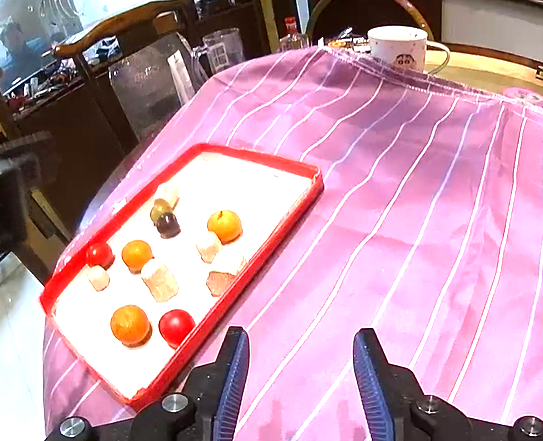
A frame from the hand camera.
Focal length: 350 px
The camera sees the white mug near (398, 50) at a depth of 19.0 inches.
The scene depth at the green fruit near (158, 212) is 15.5 inches.
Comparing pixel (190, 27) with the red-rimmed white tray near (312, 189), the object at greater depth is pixel (190, 27).
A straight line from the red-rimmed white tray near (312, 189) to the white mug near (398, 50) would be 12.4 inches long.
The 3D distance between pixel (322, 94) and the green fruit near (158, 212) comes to 12.8 inches.
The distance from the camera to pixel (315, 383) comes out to 9.2 inches.
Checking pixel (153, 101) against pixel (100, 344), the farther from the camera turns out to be pixel (153, 101).
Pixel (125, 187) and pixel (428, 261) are 16.7 inches apart.
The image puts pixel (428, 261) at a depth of 11.4 inches.
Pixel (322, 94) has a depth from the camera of 21.4 inches.
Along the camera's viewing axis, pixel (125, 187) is 19.6 inches out.
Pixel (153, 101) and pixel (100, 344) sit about 27.8 inches from each other.
